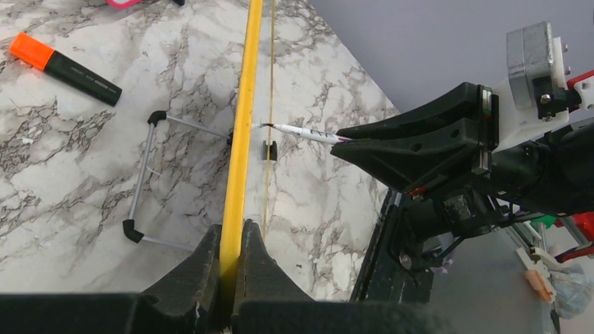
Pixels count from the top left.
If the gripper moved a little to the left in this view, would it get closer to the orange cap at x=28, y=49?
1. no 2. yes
2.

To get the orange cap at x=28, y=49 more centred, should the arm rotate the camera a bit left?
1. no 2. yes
2.

